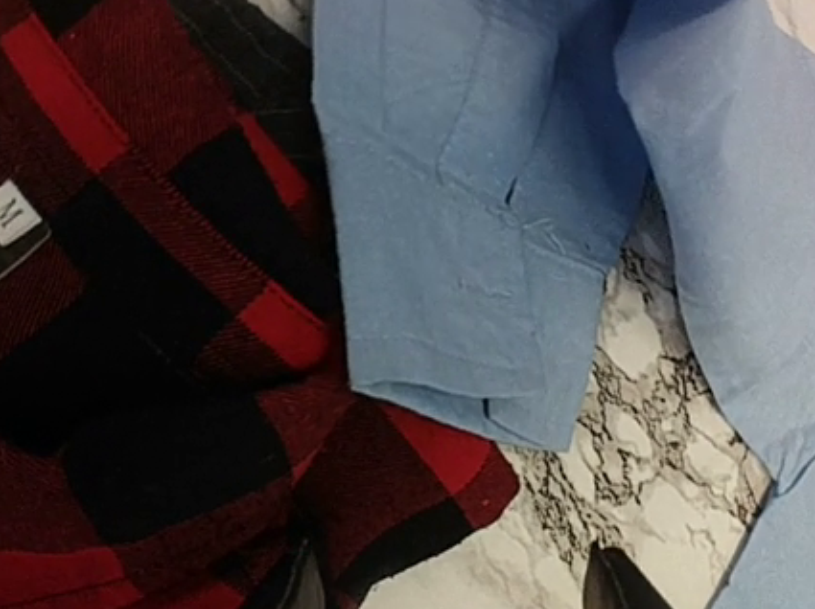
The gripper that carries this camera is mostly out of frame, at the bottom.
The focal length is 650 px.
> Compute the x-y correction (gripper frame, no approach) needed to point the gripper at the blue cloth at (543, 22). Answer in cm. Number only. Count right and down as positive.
(3.0, -7.0)
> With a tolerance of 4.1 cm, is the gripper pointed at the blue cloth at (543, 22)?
No.
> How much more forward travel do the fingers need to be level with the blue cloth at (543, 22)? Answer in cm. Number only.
15.1
